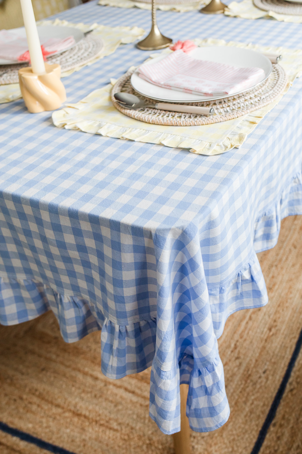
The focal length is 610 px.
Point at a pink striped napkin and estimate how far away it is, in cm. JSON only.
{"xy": [199, 75], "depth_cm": 121.7}
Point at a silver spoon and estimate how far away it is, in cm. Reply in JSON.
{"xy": [162, 106], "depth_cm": 116.2}
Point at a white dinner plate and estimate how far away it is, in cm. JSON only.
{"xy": [208, 55], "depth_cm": 132.7}
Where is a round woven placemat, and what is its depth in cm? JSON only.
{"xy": [218, 105], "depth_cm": 115.3}
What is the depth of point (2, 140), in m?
1.127
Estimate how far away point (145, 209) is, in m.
0.943
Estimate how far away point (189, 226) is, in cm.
91.2
